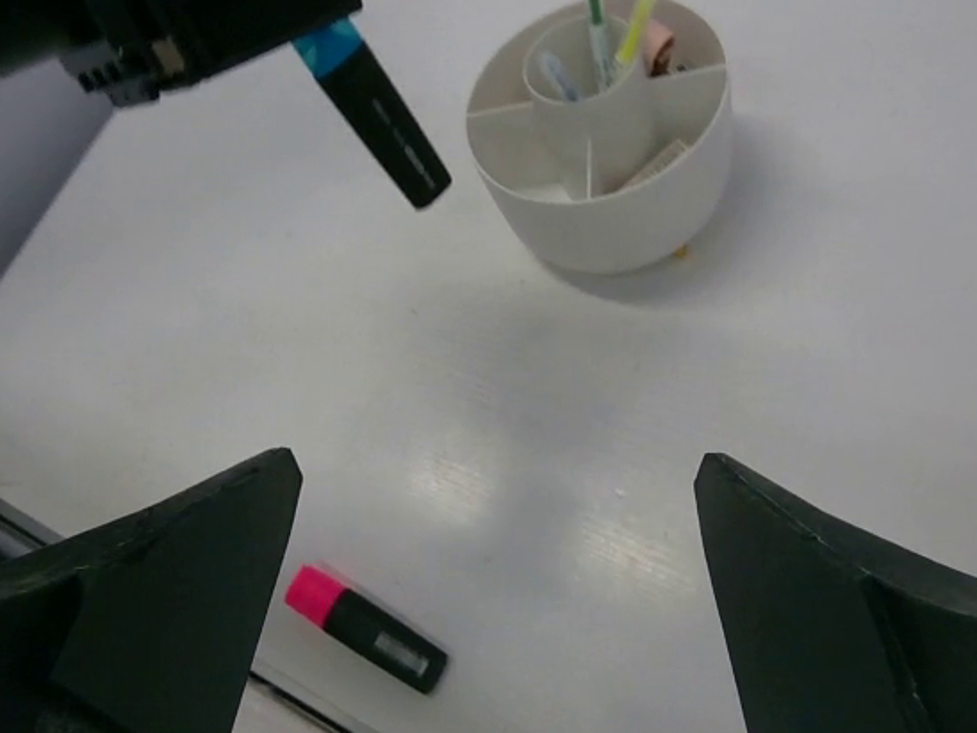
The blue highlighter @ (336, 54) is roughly 24 millimetres across.
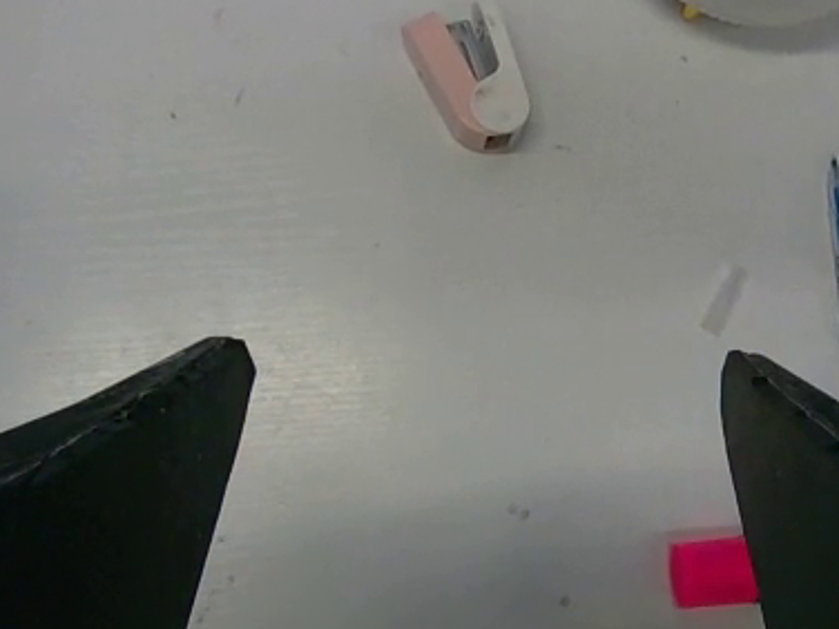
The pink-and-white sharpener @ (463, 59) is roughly 40 millimetres across.
